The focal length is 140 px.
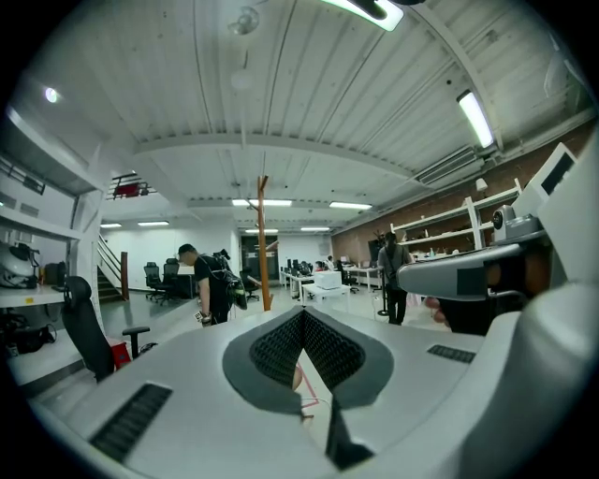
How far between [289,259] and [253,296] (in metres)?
1.86

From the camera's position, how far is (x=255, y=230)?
16.599 ft

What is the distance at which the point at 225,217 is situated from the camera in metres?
4.28

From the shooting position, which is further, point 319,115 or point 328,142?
point 328,142

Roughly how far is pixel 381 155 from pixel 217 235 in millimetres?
4758

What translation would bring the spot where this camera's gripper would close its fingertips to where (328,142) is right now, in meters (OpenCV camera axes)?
(0.370, -1.453, 1.707)

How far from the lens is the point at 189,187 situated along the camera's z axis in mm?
2464

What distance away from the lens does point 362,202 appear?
412.6 cm

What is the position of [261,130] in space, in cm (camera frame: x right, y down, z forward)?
(-51.9, -138.5, 151.7)

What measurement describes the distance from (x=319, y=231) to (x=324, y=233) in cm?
23.0

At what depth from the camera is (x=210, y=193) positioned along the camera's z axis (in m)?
2.84

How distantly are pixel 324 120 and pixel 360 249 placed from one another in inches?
184.01

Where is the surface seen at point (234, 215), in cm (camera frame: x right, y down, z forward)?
(-224.7, -75.6, 440.5)

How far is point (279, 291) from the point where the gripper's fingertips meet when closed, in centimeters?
554.4

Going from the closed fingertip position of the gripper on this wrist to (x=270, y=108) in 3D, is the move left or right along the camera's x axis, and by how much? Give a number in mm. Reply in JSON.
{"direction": "left", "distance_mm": 354}

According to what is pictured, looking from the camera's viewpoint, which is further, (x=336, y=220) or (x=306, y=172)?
(x=336, y=220)

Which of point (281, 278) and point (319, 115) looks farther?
point (281, 278)

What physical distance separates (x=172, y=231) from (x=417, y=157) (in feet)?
21.61

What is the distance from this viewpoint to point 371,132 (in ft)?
5.19

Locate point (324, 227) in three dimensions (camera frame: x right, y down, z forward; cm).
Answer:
(87.8, -41.9, 554.0)

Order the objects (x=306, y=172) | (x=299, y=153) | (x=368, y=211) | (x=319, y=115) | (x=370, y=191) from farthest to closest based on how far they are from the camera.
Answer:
1. (x=368, y=211)
2. (x=370, y=191)
3. (x=306, y=172)
4. (x=299, y=153)
5. (x=319, y=115)

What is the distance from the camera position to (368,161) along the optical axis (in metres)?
2.02

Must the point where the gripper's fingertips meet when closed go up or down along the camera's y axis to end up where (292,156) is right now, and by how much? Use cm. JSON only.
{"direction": "up", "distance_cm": 136.5}

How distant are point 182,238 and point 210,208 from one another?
1.74 metres

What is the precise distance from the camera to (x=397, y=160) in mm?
2131

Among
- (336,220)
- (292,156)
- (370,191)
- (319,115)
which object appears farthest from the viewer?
(336,220)

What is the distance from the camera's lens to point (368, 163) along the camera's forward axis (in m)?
2.01
